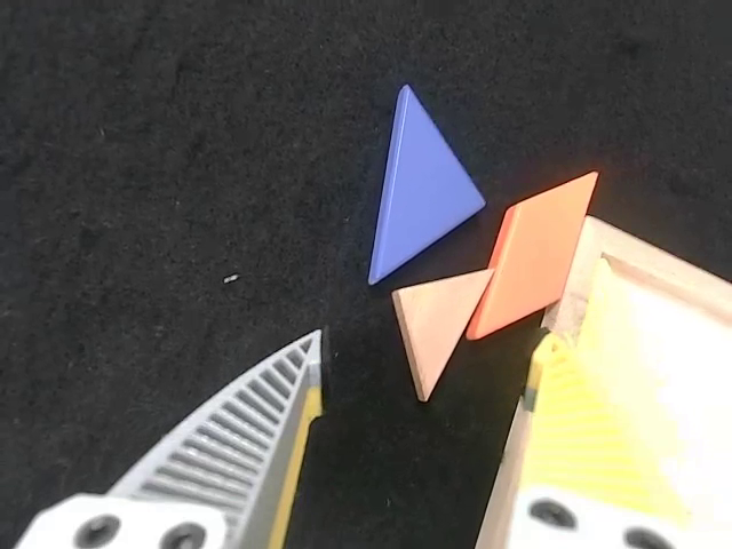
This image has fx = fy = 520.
the tan triangle at x=440, y=320 distance from viewpoint: 165mm
measured depth of the surface at x=476, y=150: 181mm
the surface at x=41, y=58 depth: 155mm
depth at the surface at x=519, y=383: 172mm
the surface at x=307, y=265 to the tan triangle at x=440, y=320 dist: 46mm
the surface at x=307, y=265 depth estimate: 162mm
the surface at x=227, y=223 depth estimate: 159mm
far object the surface at x=231, y=285 vs the surface at x=494, y=167: the surface at x=494, y=167
